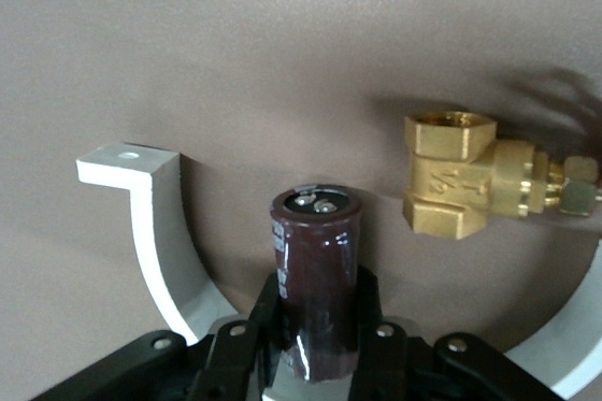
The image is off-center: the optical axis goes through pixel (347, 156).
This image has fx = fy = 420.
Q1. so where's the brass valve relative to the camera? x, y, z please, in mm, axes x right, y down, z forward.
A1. 34, 5, 116

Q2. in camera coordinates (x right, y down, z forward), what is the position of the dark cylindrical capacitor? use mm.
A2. -9, 19, 128

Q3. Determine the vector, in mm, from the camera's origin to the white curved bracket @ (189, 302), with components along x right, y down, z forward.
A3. -58, 53, 151

